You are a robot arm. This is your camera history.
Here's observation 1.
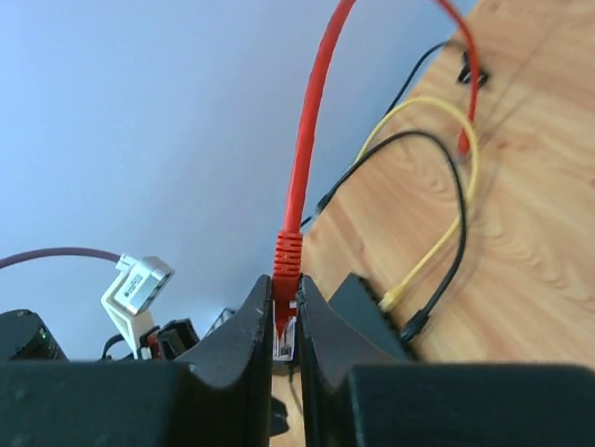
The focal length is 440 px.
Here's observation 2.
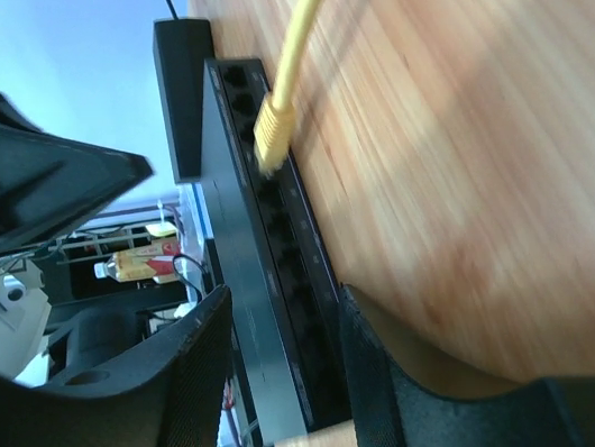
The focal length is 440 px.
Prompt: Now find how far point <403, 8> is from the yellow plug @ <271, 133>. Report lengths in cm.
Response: 6.5 cm

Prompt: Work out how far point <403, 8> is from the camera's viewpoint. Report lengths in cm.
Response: 9.5 cm

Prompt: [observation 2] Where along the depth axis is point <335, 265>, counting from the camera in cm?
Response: 15.6 cm

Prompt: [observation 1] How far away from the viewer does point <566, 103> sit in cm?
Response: 37.1 cm

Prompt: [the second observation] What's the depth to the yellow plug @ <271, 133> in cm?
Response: 15.0 cm

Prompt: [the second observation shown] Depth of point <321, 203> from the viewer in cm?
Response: 15.9 cm

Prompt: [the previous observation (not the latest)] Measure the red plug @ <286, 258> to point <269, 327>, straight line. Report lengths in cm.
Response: 2.2 cm

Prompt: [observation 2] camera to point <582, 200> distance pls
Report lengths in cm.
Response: 6.3 cm

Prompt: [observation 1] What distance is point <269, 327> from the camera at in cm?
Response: 12.1 cm

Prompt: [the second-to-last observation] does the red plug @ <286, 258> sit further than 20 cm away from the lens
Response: No

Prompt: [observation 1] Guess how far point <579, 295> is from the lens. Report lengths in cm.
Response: 30.8 cm

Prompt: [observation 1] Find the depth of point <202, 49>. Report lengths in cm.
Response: 51.1 cm

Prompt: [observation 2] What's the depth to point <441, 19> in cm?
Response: 8.4 cm

